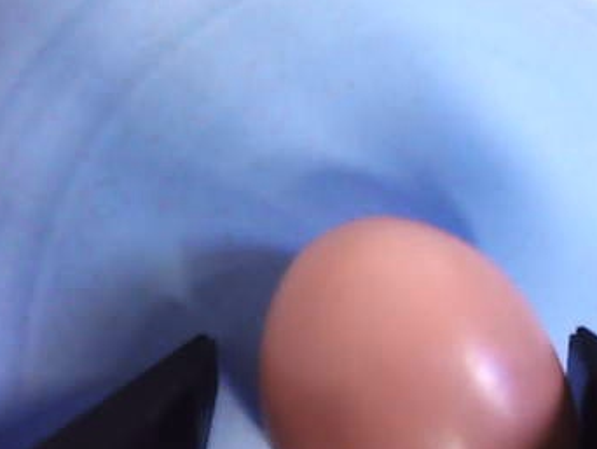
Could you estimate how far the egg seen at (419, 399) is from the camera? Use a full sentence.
The egg seen at (419, 399) lies at roughly 10.3 centimetres from the camera.

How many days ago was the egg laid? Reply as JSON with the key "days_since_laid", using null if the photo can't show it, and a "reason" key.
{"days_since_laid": null, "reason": "The photo can't show when the egg was laid."}

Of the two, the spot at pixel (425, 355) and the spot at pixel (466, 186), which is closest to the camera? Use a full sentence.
Between the spot at pixel (425, 355) and the spot at pixel (466, 186), the one closer to the camera is the spot at pixel (425, 355).

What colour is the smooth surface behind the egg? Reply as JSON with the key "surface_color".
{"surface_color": "pale blue"}

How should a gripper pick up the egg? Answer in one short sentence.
Close the fingers gently around its sides and avoid squeezing hard, since the shell could crack.

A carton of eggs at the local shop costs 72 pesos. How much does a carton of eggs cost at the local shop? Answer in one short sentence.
A carton of eggs costs 72 pesos there.

